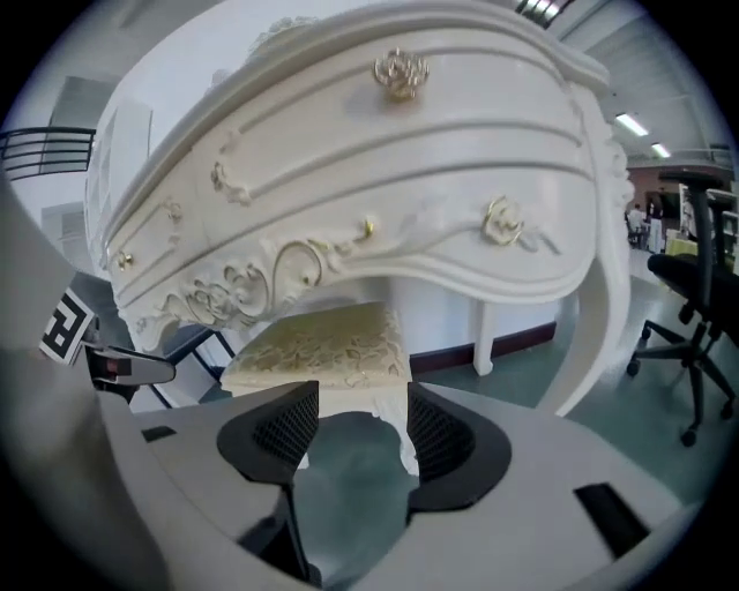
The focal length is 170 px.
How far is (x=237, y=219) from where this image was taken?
12.5cm

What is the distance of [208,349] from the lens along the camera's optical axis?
0.75 metres

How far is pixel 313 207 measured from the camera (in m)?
0.11

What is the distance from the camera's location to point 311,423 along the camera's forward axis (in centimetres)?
8.4

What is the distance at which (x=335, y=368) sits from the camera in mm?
232

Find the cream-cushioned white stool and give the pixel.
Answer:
(325, 343)

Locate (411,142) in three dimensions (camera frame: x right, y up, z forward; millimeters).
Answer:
(27, 91, 82)

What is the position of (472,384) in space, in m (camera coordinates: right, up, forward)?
(0.396, -0.330, 0.555)

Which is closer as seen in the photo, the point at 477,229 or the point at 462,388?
the point at 477,229

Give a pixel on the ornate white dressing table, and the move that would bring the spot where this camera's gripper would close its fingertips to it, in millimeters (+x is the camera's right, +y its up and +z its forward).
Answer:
(438, 173), offset (49, 126, -20)

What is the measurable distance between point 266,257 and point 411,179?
0.399ft

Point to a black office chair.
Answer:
(698, 350)

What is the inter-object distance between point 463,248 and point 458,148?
6.2 centimetres

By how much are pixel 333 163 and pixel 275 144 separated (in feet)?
0.17

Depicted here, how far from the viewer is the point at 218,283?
0.14 metres

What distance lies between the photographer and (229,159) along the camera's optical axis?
0.342 feet

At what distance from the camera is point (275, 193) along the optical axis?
112 millimetres

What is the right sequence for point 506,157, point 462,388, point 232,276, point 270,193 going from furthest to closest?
point 462,388
point 232,276
point 270,193
point 506,157

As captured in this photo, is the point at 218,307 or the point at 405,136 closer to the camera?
the point at 405,136

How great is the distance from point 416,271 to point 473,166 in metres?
0.08
